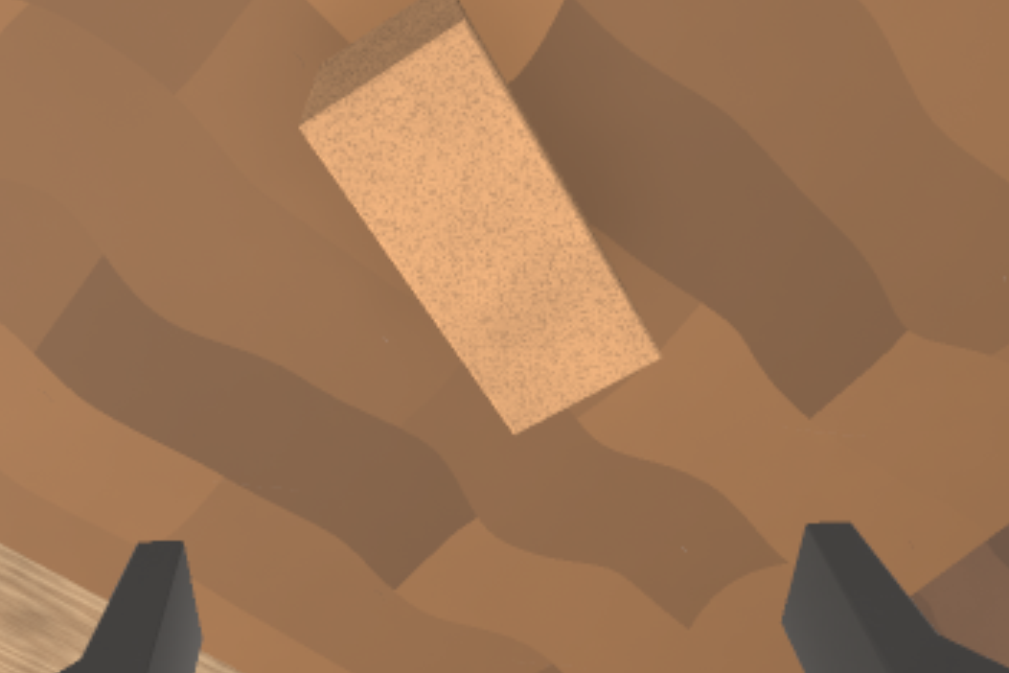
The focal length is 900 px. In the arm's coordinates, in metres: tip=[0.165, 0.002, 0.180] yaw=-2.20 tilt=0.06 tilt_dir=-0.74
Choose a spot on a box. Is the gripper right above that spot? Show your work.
Box: at (475, 211)
Going straight down, the gripper lands at: (446, 246)
Error right in the image ~ 0.007 m
Error up in the image ~ 0.009 m
Image right, in the arm's axes = (cos(yaw), sin(yaw)) = (cos(-2.20), sin(-2.20)) = (-0.589, -0.808)
Image up, in the arm's axes = (-sin(yaw), cos(yaw)) = (0.808, -0.589)
Move = error right * image right + error up * image up = 0.007 * (-0.589, -0.808) + 0.009 * (0.808, -0.589) = (0.003, -0.011) m
New position = tip + move = (0.165, 0.002) + (0.003, -0.011) = (0.168, -0.009) m
Length of the move = sqrt(0.003**2 + (-0.011)**2) = 0.011 m
Lined up (within 0.02 m)? 0.011 < 0.02, so yes
